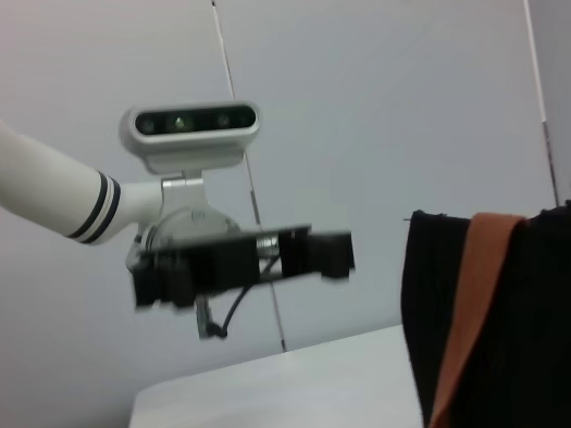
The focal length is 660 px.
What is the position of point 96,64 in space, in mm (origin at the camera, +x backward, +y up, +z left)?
(-809, 180, 228)

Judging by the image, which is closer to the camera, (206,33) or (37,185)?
(37,185)

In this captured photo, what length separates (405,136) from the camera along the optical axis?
87.3 centimetres

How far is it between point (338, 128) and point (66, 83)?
0.338 meters

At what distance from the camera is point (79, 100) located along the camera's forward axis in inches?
31.83

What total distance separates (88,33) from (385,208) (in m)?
0.430

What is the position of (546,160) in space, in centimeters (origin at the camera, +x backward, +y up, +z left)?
(-90.8, 7.4, -36.0)

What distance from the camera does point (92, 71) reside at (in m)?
0.809

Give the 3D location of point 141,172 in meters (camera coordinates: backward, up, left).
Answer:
(-0.823, 0.052, 0.178)

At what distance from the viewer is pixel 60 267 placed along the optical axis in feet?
2.679

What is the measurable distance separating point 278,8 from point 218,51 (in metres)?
0.095

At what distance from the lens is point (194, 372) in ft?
2.782

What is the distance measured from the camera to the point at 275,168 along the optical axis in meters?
0.847

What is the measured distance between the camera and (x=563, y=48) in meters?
0.859

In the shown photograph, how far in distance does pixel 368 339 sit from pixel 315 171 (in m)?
0.226

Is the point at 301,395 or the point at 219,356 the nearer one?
the point at 301,395

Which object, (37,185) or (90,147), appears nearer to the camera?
(37,185)

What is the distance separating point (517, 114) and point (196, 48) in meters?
0.437

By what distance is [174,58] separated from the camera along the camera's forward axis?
0.821 meters

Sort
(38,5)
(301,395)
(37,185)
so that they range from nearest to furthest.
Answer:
(37,185) < (301,395) < (38,5)

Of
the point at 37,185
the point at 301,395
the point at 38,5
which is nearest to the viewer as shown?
the point at 37,185

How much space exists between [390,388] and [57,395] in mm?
426

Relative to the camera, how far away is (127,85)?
81.5 cm
